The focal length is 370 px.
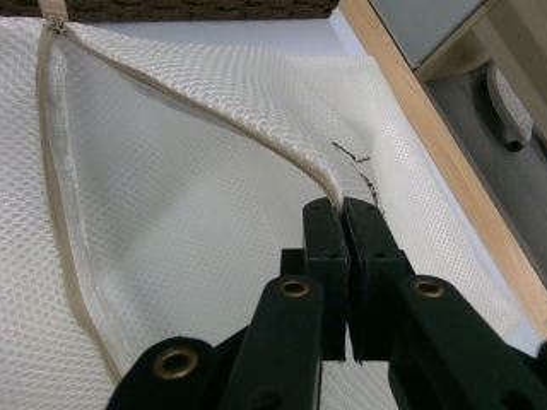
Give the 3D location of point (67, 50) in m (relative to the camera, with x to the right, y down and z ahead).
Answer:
(-0.104, -0.079, 0.197)

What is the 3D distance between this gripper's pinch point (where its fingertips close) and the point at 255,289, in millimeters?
132

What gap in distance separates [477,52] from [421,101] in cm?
134.0

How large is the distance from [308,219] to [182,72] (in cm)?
9.6

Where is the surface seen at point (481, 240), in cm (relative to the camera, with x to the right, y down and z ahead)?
(21.9, 3.7, 37.3)

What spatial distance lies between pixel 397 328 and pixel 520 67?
139.4cm

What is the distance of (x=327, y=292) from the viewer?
3.15 inches

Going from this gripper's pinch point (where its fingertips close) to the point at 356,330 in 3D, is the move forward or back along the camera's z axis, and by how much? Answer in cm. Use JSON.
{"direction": "back", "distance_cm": 2.8}

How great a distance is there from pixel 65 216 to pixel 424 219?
263mm

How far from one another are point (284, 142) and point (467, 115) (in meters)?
1.680

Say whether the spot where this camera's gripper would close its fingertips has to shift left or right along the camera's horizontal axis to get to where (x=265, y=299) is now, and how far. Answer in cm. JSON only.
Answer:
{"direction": "left", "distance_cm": 2.0}

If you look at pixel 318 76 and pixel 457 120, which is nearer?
pixel 318 76

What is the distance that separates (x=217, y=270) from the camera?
0.744 ft

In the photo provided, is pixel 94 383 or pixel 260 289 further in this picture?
pixel 260 289

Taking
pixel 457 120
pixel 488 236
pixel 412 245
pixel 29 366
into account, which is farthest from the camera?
pixel 457 120

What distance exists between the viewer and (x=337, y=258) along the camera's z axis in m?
0.079

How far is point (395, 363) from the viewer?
0.242 ft

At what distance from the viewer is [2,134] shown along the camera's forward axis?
197 mm

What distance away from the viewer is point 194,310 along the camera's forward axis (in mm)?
213

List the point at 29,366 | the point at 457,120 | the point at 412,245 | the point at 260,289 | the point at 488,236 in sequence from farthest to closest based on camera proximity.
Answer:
the point at 457,120 > the point at 488,236 > the point at 412,245 > the point at 260,289 > the point at 29,366

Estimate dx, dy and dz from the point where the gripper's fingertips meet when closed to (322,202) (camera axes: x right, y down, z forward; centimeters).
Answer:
(-0.3, -0.7, 0.9)

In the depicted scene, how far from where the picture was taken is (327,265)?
79mm

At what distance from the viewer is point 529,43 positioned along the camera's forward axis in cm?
108.9

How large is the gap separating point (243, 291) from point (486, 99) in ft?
6.012

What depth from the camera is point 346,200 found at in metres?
0.115

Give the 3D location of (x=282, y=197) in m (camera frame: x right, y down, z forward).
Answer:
(0.007, -0.005, 0.267)

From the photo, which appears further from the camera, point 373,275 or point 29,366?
point 29,366
